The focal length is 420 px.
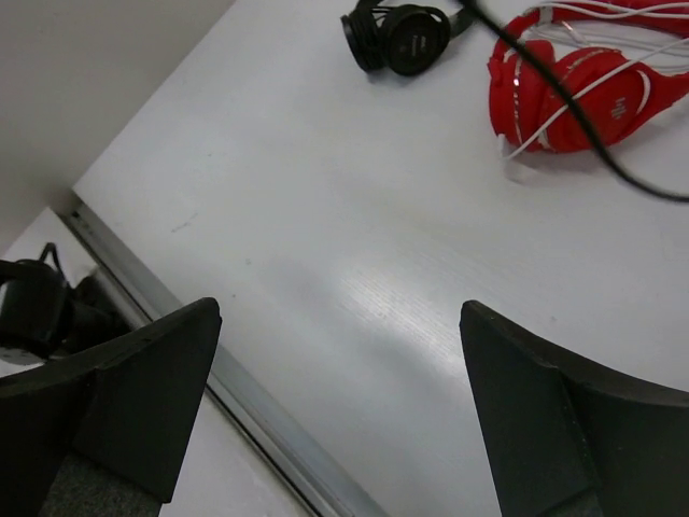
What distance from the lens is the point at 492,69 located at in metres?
0.364

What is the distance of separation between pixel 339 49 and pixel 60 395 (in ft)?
1.865

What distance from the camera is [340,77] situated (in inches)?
20.93

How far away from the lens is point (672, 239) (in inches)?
12.60

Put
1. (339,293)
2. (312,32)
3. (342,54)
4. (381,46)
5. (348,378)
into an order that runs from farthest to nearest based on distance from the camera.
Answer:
(312,32), (342,54), (381,46), (339,293), (348,378)

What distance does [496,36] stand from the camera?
46.6 centimetres

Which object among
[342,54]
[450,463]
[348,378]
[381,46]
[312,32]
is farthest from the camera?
[312,32]

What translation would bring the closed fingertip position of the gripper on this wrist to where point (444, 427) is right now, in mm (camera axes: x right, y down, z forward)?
(75, 113, 176)

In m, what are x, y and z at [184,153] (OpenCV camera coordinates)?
(-0.235, -0.142, 0.585)

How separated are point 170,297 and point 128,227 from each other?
0.145 m

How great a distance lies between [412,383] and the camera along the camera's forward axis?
1.137 ft

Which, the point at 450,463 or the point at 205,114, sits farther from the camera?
the point at 205,114

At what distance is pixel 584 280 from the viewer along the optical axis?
331 mm

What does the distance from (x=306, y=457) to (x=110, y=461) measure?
0.985 feet

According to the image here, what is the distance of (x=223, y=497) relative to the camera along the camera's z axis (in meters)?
0.359

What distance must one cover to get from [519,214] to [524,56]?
0.430 feet

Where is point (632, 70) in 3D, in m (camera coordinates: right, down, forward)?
(0.209, -0.139, 0.314)

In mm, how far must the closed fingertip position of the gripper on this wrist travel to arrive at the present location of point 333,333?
248

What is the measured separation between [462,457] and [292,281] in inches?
8.80

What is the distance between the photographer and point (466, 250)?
0.376 m

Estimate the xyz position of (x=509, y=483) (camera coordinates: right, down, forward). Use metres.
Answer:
(0.038, 0.055, 0.102)

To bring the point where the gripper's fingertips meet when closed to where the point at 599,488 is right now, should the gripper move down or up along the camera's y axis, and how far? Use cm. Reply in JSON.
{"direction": "down", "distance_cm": 1.8}

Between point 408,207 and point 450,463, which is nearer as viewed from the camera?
point 450,463

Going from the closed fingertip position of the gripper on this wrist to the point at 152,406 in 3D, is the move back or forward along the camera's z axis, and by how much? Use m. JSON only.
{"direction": "back", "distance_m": 0.048}

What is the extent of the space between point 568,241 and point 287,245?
0.270m

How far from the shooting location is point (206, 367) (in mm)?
138

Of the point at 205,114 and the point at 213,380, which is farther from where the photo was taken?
the point at 205,114
